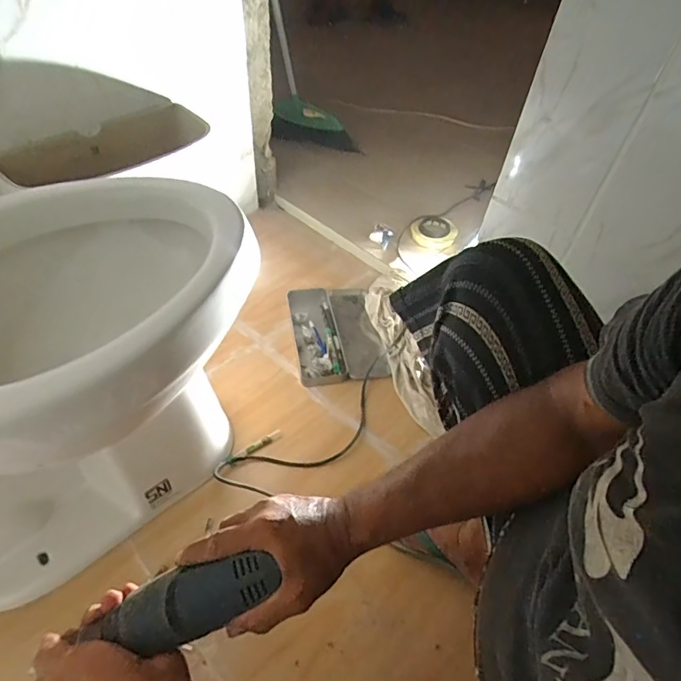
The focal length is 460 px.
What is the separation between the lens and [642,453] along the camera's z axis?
0.782 ft

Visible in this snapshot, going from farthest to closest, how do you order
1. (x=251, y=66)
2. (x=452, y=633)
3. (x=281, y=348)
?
(x=251, y=66) → (x=281, y=348) → (x=452, y=633)

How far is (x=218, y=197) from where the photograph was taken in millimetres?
605

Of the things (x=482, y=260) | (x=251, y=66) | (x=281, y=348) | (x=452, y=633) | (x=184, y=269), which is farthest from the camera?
(x=251, y=66)

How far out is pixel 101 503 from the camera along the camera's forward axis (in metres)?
0.699

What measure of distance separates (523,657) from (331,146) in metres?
1.447

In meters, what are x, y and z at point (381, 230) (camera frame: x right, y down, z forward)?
(0.106, -0.287, 1.195)

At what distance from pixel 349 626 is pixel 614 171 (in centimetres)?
70.7

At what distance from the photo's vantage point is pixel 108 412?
452mm

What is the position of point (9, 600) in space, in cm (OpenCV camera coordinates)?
(-46.0, 36.1, 63.7)

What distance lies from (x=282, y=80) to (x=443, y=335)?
1.198m

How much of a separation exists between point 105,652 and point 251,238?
1.466ft

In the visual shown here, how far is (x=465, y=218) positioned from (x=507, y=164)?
0.754m

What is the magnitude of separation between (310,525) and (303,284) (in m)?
0.749

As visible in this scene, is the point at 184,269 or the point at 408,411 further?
the point at 408,411

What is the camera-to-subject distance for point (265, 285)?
3.673ft

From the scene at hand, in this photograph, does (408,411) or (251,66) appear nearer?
(408,411)

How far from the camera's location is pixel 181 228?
1.916ft

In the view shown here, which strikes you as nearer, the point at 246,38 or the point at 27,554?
the point at 27,554

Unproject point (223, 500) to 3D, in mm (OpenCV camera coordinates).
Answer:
(-190, 261, 746)

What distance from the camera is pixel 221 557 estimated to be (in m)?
0.395

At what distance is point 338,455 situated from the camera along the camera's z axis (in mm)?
805

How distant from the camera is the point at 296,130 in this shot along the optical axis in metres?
1.397
